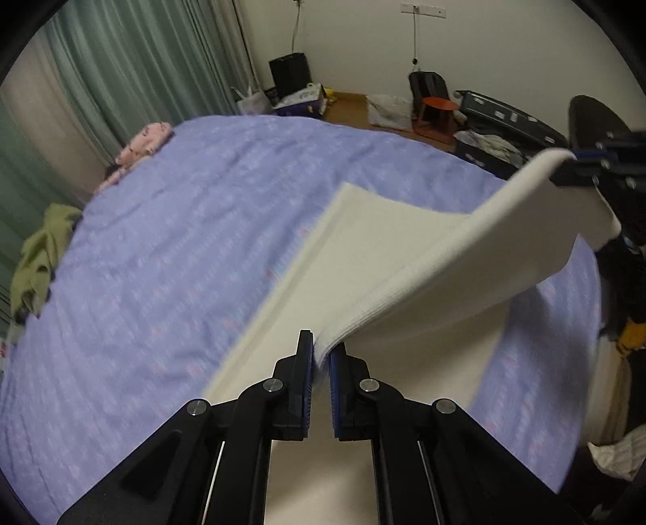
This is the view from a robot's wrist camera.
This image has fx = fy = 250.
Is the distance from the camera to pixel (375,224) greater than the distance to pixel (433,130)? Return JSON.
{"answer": false}

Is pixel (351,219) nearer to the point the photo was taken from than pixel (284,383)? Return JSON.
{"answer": false}

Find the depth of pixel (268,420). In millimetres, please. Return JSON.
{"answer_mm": 66}

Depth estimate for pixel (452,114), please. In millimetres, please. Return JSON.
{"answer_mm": 1193}

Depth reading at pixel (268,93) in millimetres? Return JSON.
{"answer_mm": 1848}

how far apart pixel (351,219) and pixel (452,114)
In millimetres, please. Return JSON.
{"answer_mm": 1496}

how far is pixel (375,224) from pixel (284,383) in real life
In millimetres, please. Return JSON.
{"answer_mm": 314}

